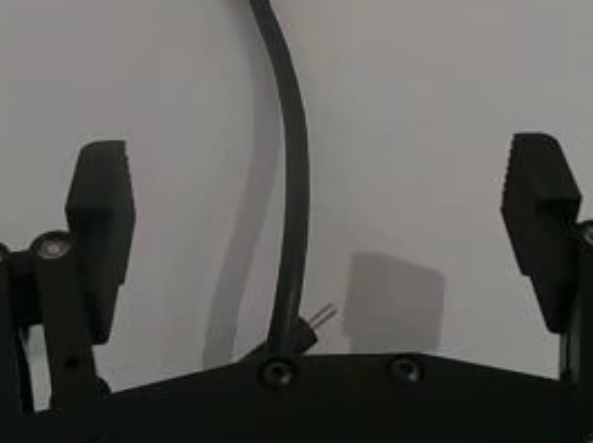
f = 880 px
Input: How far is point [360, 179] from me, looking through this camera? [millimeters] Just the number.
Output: 225
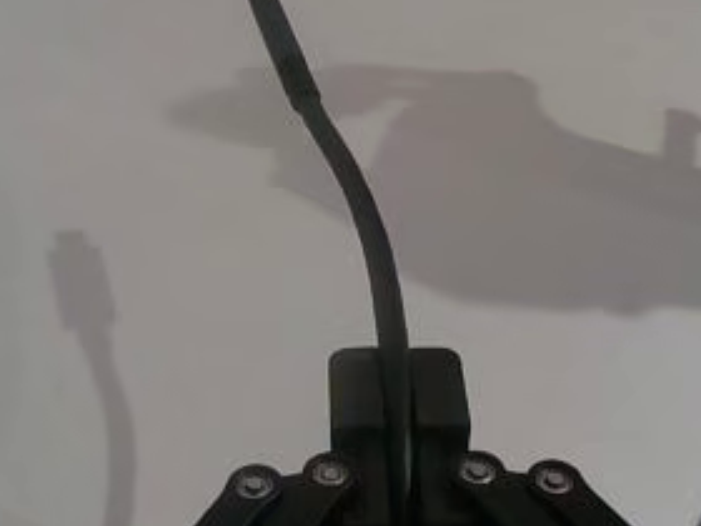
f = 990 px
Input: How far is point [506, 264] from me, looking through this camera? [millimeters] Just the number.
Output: 304
